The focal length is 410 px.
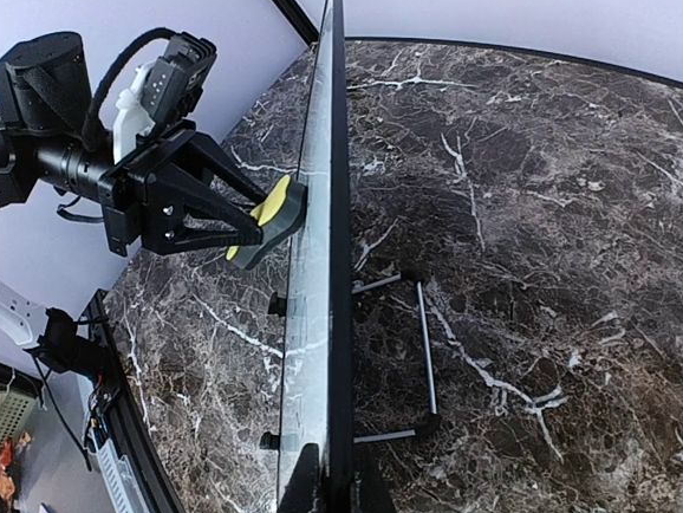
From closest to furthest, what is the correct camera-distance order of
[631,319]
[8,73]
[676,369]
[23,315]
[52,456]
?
[8,73], [676,369], [631,319], [23,315], [52,456]

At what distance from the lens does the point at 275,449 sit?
0.361 metres

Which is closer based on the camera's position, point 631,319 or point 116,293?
point 631,319

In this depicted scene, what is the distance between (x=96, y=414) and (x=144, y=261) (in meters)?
0.289

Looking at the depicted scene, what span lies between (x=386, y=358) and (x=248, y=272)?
0.236 m

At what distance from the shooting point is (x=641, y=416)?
22.0 centimetres

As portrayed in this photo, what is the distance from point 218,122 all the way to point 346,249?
30.17 inches

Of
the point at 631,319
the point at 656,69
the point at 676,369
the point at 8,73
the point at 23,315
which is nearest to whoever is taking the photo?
the point at 8,73

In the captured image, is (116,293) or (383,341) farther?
(116,293)

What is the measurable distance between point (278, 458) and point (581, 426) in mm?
273

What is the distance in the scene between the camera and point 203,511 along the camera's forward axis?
36.4 cm

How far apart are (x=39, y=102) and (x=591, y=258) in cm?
43.2

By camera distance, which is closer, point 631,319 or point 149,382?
point 631,319

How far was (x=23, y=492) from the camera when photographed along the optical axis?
0.573m

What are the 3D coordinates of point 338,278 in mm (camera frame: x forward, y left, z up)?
(103, 1, -6)

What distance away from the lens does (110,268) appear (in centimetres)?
75.1

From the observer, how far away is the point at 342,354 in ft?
0.297

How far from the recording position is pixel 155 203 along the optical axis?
0.236 metres

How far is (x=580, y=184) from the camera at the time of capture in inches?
13.02

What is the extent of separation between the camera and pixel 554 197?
34.1 centimetres

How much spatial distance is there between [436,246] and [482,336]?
0.342ft

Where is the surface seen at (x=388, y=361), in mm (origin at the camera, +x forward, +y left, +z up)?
(353, -42, -94)

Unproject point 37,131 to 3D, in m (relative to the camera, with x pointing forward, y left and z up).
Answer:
(0.214, 0.209, 0.085)
